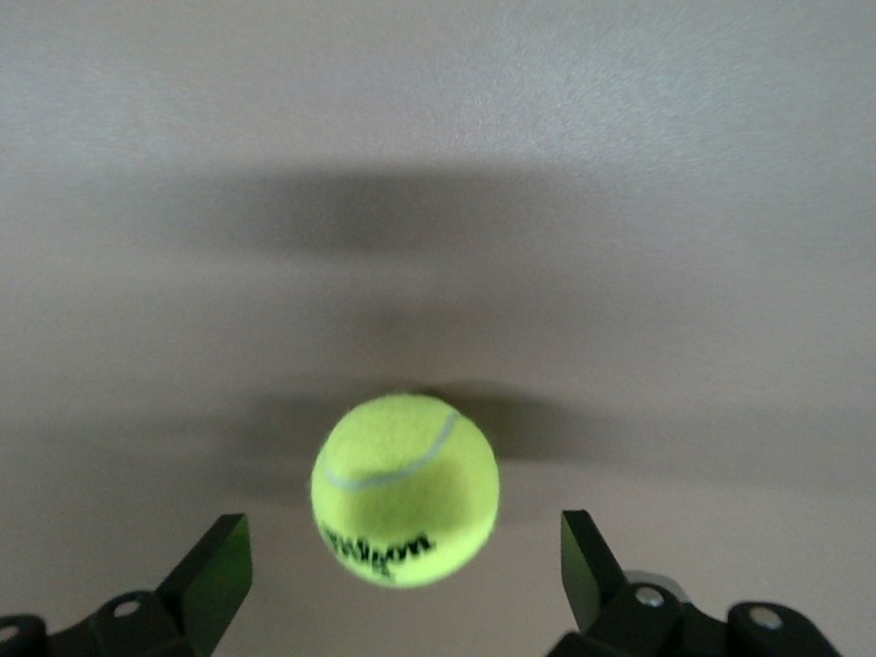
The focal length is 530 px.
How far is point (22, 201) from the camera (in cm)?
21.1
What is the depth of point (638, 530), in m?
0.227
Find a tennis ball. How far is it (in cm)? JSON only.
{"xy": [405, 471], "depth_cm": 17.1}
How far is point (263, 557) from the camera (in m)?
0.253
